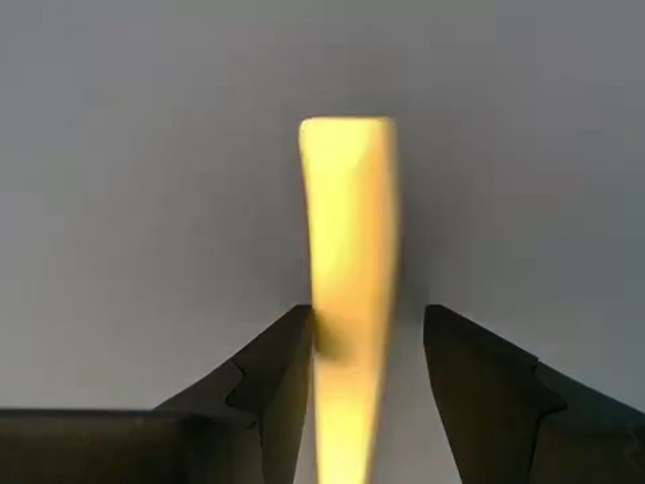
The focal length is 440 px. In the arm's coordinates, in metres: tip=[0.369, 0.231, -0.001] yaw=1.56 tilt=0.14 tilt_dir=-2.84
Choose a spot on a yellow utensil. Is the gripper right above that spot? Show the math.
Yellow utensil: at (350, 242)
Where the gripper would land: (366, 322)
Gap right in the image ≈ -0.004 m
Gap up in the image ≈ 0.023 m
Image right, in the arm's axes = (cos(yaw), sin(yaw)) = (cos(1.56), sin(1.56)) = (0.011, 1.000)
Image up, in the arm's axes = (-sin(yaw), cos(yaw)) = (-1.000, 0.011)
Move = gap right × image right + gap up × image up = -0.004 × (0.011, 1.000) + 0.023 × (-1.000, 0.011) = (-0.023, -0.004) m
Goal = tip + move = (0.369, 0.231) + (-0.023, -0.004) = (0.346, 0.227) m
Length of the move = √((-0.023)² + (-0.004)²) = 0.023 m
Lined up (within 0.02 m)? 0.023 ≥ 0.02, so no
